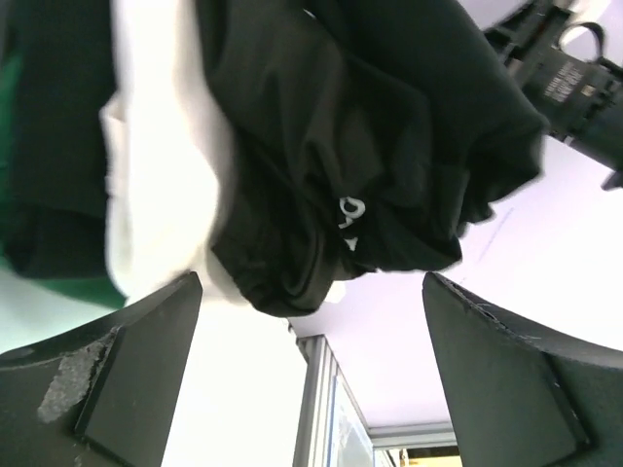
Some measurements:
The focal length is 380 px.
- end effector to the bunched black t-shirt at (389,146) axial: 1.2 inches
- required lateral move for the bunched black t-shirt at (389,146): Right
